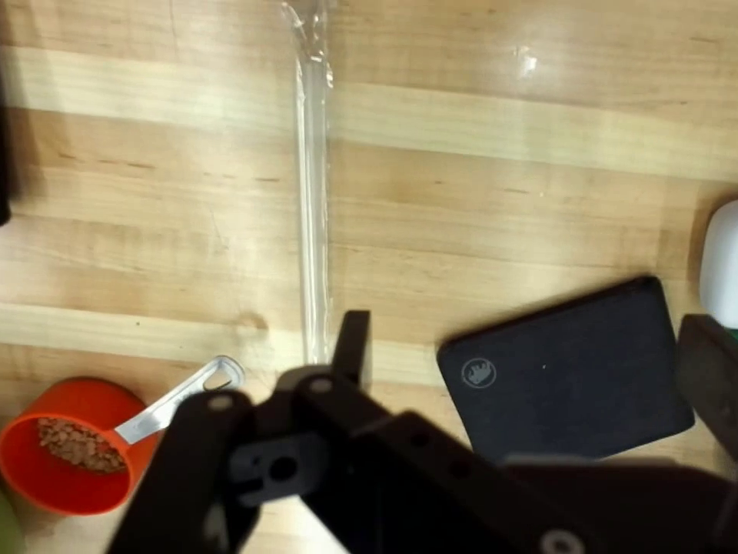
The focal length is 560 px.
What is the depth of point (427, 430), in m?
0.09
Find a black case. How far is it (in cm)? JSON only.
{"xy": [557, 378], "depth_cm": 29.9}
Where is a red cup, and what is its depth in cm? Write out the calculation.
Location: (72, 491)
Edge pixels: (36, 503), (121, 387)
Apparent size = sqrt((121 - 36)^2 + (503 - 387)^2) = 144 px
Physical size: about 8.1 cm
Depth = focal length * physical size / apparent size = 560 * 8.1 / 144 = 31.5 cm
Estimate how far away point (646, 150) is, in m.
0.26
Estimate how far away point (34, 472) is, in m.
0.32
